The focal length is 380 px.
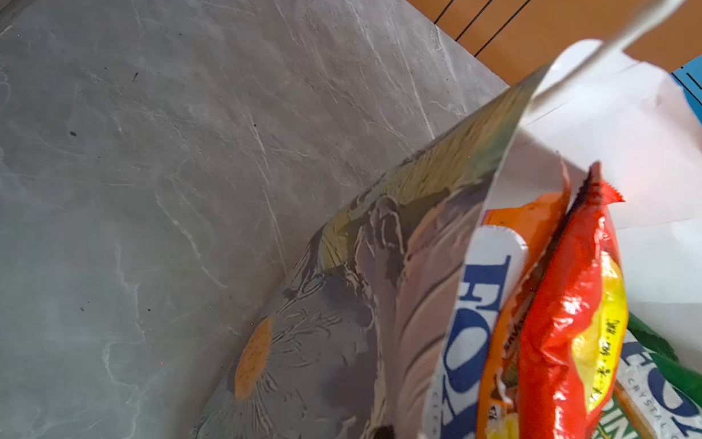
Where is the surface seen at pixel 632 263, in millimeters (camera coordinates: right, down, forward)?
(136, 20, 168)

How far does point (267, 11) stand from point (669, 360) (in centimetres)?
42.2

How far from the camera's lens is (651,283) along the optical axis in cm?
17.0

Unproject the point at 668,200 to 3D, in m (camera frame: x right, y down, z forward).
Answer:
(0.129, -0.007, 0.140)

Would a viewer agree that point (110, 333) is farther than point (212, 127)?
No

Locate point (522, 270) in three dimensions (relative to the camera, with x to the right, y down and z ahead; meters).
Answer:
(0.052, 0.015, 0.110)

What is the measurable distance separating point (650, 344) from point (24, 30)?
44.9 cm

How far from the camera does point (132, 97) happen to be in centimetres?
32.6

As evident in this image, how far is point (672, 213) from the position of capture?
14.5 cm

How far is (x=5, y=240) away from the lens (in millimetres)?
269

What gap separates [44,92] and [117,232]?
107 millimetres

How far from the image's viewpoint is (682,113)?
12.2 centimetres

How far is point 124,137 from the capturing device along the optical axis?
12.39 inches

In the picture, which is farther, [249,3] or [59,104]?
[249,3]

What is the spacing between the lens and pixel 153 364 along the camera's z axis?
0.276 metres

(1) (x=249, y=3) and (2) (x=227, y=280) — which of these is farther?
(1) (x=249, y=3)

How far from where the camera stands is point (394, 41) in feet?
1.530

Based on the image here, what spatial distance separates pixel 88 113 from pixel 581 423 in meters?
0.354

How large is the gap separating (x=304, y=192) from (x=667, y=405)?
0.292 metres

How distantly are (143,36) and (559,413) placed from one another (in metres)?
0.385

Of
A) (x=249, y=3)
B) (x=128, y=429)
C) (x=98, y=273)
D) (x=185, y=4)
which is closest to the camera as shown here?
(x=128, y=429)

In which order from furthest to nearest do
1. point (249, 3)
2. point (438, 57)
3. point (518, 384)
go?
point (438, 57), point (249, 3), point (518, 384)

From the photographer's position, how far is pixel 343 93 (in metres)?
0.410
